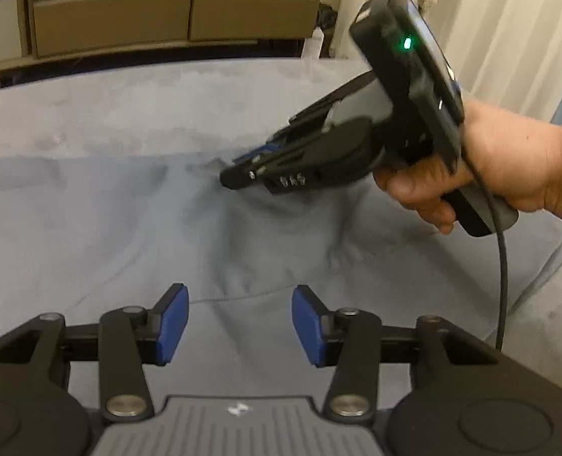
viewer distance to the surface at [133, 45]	1.18 m
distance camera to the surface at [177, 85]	0.43 m
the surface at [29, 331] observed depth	0.08 m
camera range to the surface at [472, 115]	0.19 m
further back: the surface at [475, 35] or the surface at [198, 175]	The surface at [475, 35]
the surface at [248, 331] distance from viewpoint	0.22 m
